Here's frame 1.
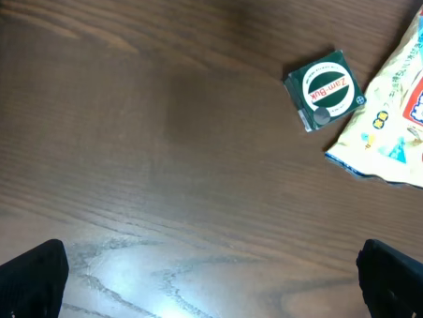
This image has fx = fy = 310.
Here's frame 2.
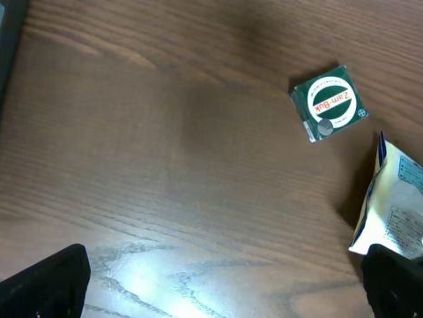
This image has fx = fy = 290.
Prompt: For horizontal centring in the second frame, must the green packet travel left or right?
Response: Left

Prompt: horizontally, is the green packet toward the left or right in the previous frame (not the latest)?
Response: Right

